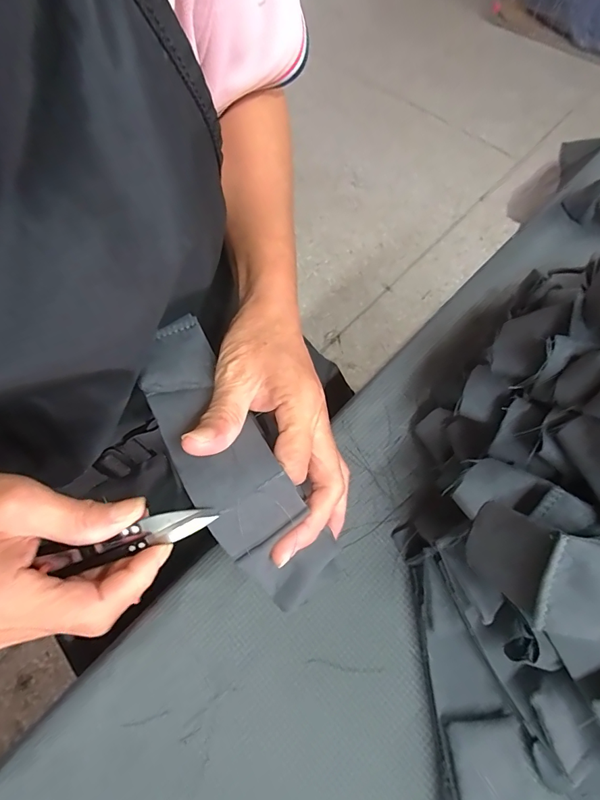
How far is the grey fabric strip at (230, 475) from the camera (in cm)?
22.1
